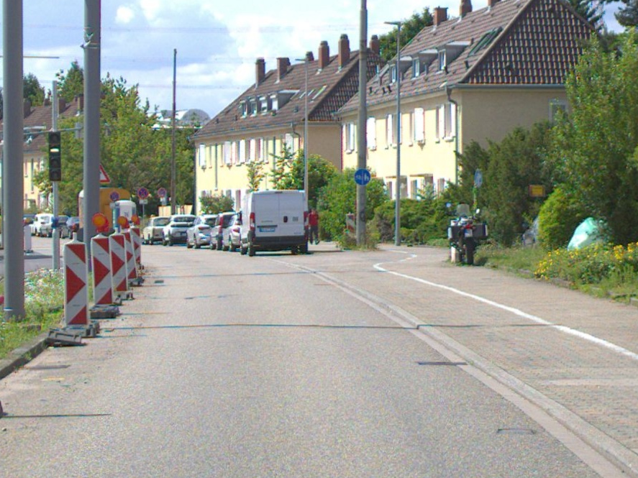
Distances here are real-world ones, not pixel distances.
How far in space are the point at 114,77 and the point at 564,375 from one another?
1588 inches

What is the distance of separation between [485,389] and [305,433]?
3840 millimetres

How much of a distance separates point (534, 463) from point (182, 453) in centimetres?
208

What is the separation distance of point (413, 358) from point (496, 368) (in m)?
1.67

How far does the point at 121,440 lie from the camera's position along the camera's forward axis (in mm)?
15644

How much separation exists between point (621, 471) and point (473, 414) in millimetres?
3563

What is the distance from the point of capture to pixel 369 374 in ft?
70.1

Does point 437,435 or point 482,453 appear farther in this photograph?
point 437,435

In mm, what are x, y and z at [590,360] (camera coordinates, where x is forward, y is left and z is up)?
(23449, -2589, -1151)

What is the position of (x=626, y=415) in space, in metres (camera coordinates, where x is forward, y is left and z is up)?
(17.17, -2.14, -1.22)

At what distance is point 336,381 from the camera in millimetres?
20441

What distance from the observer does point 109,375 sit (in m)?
22.1

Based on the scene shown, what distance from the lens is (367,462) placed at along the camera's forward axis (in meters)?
14.1

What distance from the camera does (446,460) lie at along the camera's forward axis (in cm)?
1448

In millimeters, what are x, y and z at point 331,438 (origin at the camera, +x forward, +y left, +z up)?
(15605, -76, -1252)

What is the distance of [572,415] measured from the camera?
17.5m

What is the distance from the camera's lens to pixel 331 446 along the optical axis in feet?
49.7

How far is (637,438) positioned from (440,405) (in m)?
2.82

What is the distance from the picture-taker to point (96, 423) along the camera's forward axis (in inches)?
671
